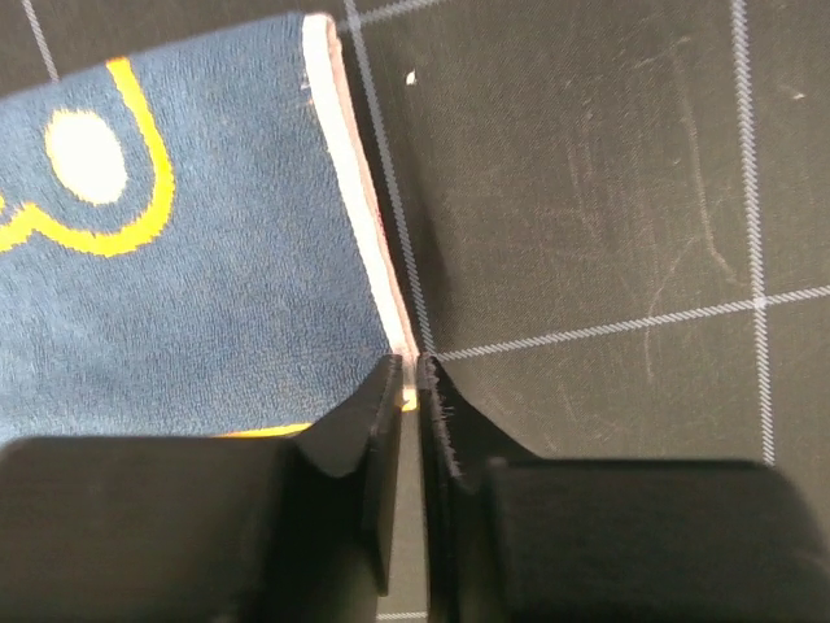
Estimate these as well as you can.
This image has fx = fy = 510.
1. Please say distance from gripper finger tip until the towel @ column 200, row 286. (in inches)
2.9 in
